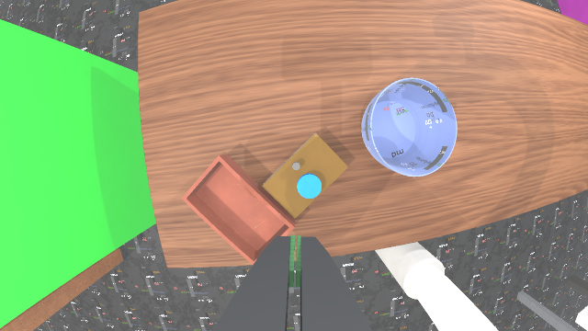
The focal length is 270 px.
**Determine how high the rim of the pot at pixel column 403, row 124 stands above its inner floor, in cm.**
10

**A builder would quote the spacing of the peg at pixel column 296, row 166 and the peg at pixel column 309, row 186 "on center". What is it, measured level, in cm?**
4

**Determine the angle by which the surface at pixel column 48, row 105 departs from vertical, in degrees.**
0

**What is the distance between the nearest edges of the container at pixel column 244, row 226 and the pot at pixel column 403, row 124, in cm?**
16

